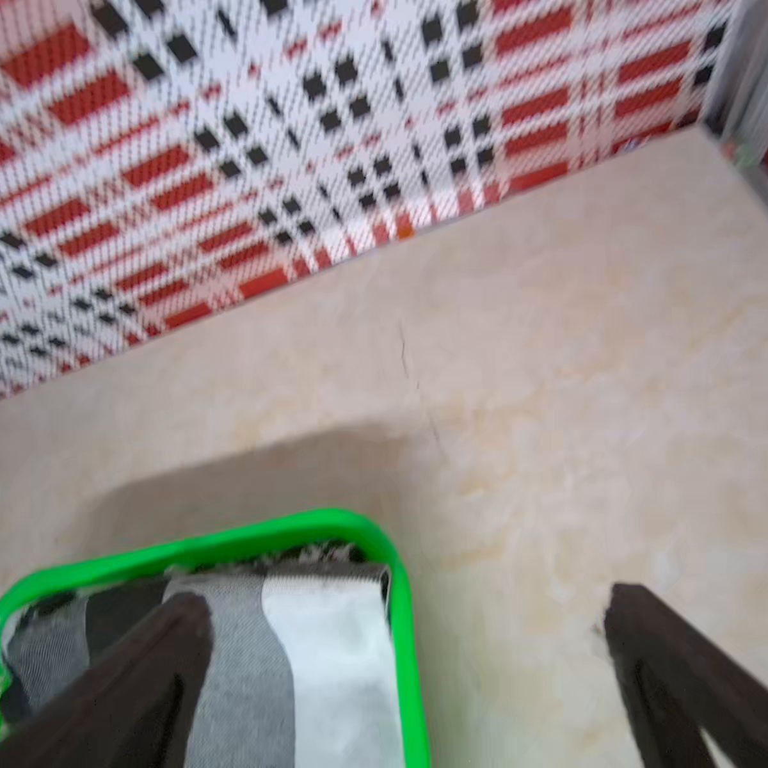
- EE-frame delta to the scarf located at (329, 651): left 4 cm, then down 19 cm, then forward 12 cm
